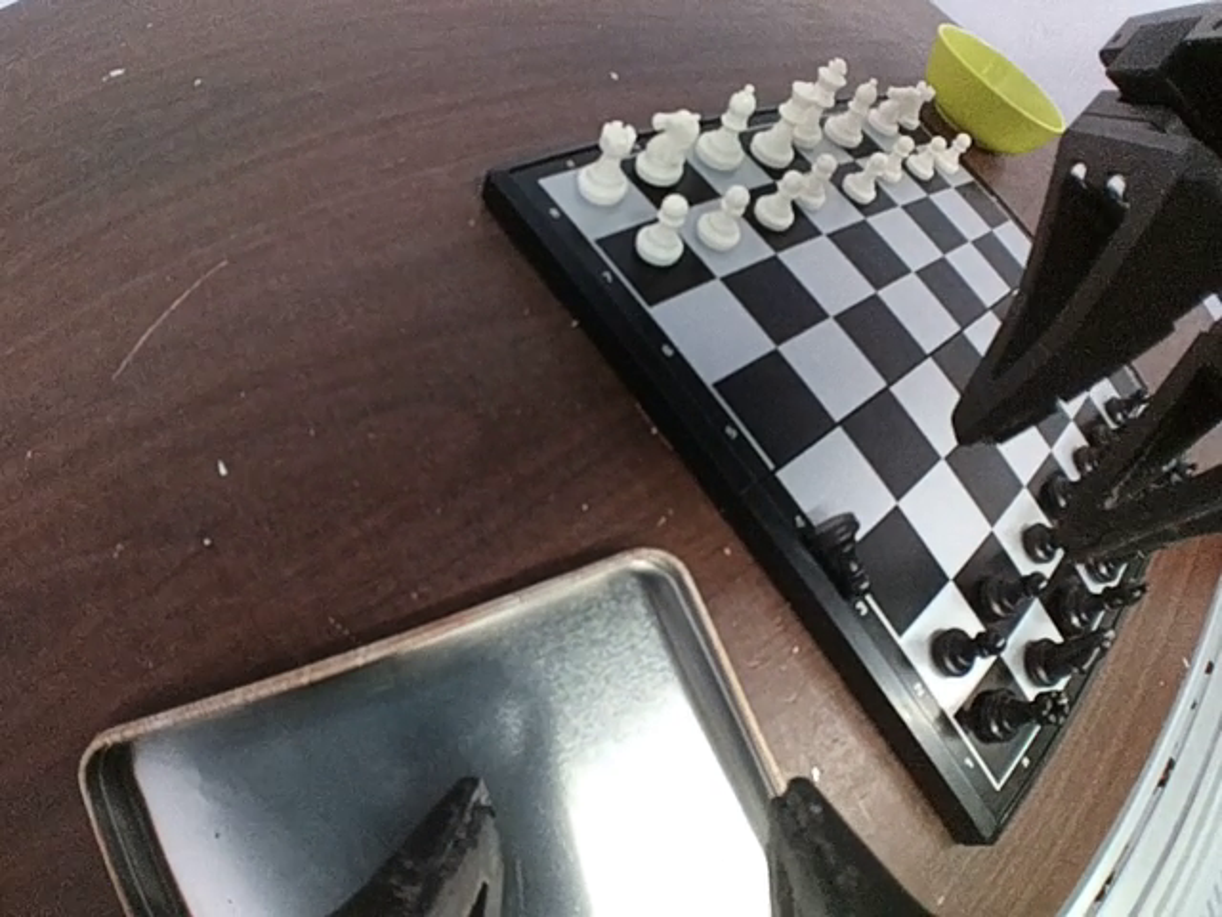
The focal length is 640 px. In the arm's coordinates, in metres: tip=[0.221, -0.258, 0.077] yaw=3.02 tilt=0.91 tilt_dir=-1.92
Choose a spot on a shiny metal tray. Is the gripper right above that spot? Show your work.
Shiny metal tray: at (583, 692)
Spot straight below the gripper: (562, 792)
Offset right in the picture ≈ 0.005 m
Offset up in the picture ≈ 0.027 m
Picture right, in the arm's axes = (cos(yaw), sin(yaw)) = (cos(3.02), sin(3.02)) = (-0.993, 0.121)
Picture up, in the arm's axes = (-sin(yaw), cos(yaw)) = (-0.121, -0.993)
Move = offset right × picture right + offset up × picture up = 0.005 × (-0.993, 0.121) + 0.027 × (-0.121, -0.993) = (-0.008, -0.026) m
Goal = tip + move = (0.221, -0.258) + (-0.008, -0.026) = (0.213, -0.284) m
Distance to move = √((-0.008)² + (-0.026)²) = 0.027 m
Lined up (within 0.02 m)? 0.027 ≥ 0.02, so no
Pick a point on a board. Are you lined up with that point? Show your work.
Board: at (804, 358)
Spot straight below the gripper: (562, 792)
Offset right in the picture ≈ 0.072 m
Offset up in the picture ≈ 0.134 m
Picture right, in the arm's axes = (cos(yaw), sin(yaw)) = (cos(3.02), sin(3.02)) = (-0.993, 0.121)
Picture up, in the arm's axes = (-sin(yaw), cos(yaw)) = (-0.121, -0.993)
Move = offset right × picture right + offset up × picture up = 0.072 × (-0.993, 0.121) + 0.134 × (-0.121, -0.993) = (-0.088, -0.124) m
Goal = tip + move = (0.221, -0.258) + (-0.088, -0.124) = (0.133, -0.382) m
Distance to move = √((-0.088)² + (-0.124)²) = 0.152 m
Lined up (within 0.02 m)? 0.152 ≥ 0.02, so no
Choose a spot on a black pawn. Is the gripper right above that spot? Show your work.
Black pawn: at (957, 650)
Spot straight below the gripper: (562, 792)
Offset right in the picture ≈ 0.115 m
Offset up in the picture ≈ 0.035 m
Picture right, in the arm's axes = (cos(yaw), sin(yaw)) = (cos(3.02), sin(3.02)) = (-0.993, 0.121)
Picture up, in the arm's axes = (-sin(yaw), cos(yaw)) = (-0.121, -0.993)
Move = offset right × picture right + offset up × picture up = 0.115 × (-0.993, 0.121) + 0.035 × (-0.121, -0.993) = (-0.118, -0.021) m
Goal = tip + move = (0.221, -0.258) + (-0.118, -0.021) = (0.103, -0.279) m
Distance to move = √((-0.118)² + (-0.021)²) = 0.120 m
Lined up (within 0.02 m)? 0.120 ≥ 0.02, so no
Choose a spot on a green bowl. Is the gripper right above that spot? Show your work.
Green bowl: at (990, 100)
Spot straight below the gripper: (562, 792)
Offset right in the picture ≈ 0.239 m
Offset up in the picture ≈ 0.361 m
Picture right, in the arm's axes = (cos(yaw), sin(yaw)) = (cos(3.02), sin(3.02)) = (-0.993, 0.121)
Picture up, in the arm's axes = (-sin(yaw), cos(yaw)) = (-0.121, -0.993)
Move = offset right × picture right + offset up × picture up = 0.239 × (-0.993, 0.121) + 0.361 × (-0.121, -0.993) = (-0.281, -0.330) m
Goal = tip + move = (0.221, -0.258) + (-0.281, -0.330) = (-0.060, -0.588) m
Distance to move = √((-0.281)² + (-0.330)²) = 0.433 m
Lined up (within 0.02 m)? 0.433 ≥ 0.02, so no
